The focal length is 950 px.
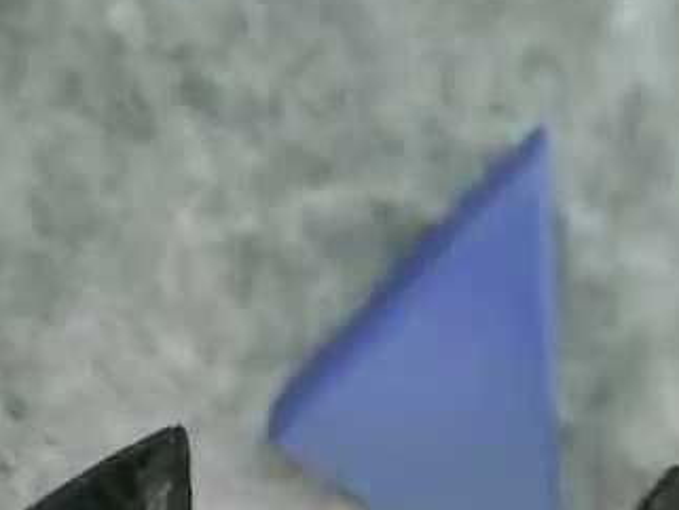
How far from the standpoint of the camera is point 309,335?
0.129 metres

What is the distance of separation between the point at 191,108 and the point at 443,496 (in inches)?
2.49

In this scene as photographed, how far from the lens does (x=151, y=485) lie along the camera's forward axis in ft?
0.360

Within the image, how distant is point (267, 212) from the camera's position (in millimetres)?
120

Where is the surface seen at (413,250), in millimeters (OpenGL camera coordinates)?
(9, 0, -122)

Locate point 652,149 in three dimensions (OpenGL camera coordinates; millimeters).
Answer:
(36, 12, -116)

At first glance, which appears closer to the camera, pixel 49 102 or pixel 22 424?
pixel 49 102

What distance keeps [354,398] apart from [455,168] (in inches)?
1.28

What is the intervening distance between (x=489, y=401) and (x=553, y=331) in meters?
0.012

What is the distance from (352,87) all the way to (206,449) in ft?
0.193

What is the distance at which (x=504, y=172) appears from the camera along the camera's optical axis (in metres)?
0.115

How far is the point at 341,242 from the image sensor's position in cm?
12.2

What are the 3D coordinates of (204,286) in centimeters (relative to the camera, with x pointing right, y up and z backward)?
(-1.8, -0.4, -12.5)

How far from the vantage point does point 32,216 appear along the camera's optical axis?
12.1 cm

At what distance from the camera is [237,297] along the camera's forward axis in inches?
4.96

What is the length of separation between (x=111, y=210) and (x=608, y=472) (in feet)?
0.261

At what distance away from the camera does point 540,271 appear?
0.118 m

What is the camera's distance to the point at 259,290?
12.6 cm

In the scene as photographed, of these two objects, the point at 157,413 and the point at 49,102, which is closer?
the point at 49,102

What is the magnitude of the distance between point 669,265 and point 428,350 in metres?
0.032
